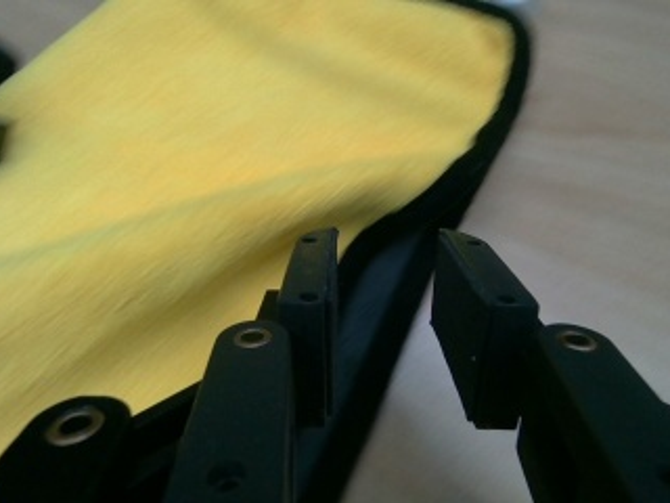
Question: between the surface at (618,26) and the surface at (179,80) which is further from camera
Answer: Between the surface at (618,26) and the surface at (179,80), the one lying at greater depth is the surface at (618,26).

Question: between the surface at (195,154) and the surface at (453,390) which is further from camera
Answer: Between the surface at (195,154) and the surface at (453,390), the one lying at greater depth is the surface at (195,154).

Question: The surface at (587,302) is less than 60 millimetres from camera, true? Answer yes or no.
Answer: No

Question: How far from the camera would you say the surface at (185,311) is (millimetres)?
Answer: The z-distance from the camera to the surface at (185,311) is 132 millimetres.

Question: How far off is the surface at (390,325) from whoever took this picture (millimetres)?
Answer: The estimated depth of the surface at (390,325) from the camera is 136 millimetres.

